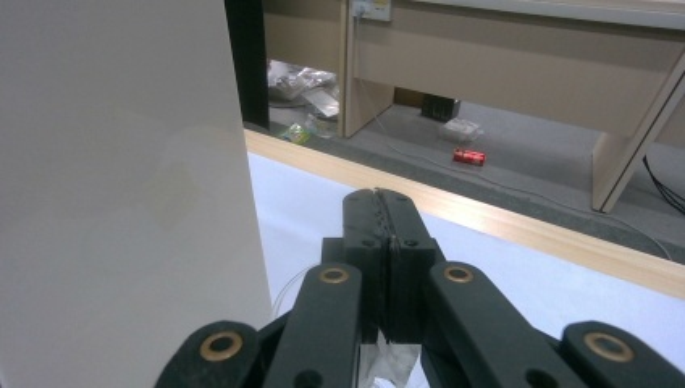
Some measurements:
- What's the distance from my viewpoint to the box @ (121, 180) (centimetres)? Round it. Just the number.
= 10
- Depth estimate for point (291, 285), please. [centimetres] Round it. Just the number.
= 27
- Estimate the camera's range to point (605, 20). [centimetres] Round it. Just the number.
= 108
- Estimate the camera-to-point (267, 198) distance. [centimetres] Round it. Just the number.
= 36
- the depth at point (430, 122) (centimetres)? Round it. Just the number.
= 198
